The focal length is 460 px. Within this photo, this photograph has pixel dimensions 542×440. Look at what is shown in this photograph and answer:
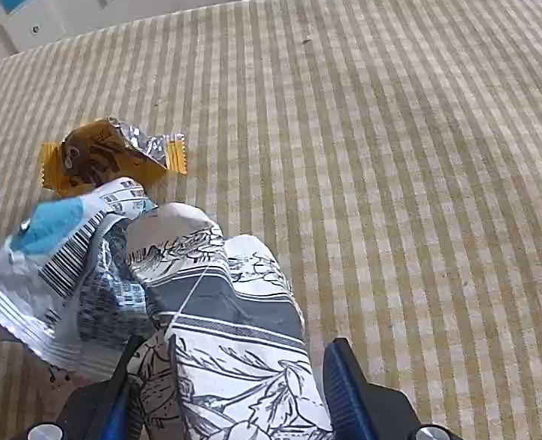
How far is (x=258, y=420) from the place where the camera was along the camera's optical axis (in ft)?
0.278

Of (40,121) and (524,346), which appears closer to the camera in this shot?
(524,346)

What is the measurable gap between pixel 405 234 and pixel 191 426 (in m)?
0.128

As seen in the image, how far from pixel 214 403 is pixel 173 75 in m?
0.226

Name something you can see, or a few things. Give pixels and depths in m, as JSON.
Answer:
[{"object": "table", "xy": [423, 183], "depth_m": 0.195}, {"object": "yellow-brown wrapper", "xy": [109, 160], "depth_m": 0.206}]

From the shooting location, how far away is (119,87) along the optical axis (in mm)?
271

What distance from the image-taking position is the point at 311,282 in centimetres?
17.9

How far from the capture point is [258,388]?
0.293 ft

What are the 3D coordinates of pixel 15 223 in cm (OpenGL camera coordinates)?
(-14.0, -0.1, -22.5)

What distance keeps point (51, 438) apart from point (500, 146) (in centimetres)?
20.9

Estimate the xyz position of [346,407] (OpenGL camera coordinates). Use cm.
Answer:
(1.6, -3.9, -9.0)

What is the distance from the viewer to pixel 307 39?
0.862 ft

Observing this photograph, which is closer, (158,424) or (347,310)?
(158,424)

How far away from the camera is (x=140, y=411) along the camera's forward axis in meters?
0.098

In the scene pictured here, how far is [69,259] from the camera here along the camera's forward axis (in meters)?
0.135

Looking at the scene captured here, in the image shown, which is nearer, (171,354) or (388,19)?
(171,354)

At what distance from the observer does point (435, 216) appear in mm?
185

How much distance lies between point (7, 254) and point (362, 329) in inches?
5.04
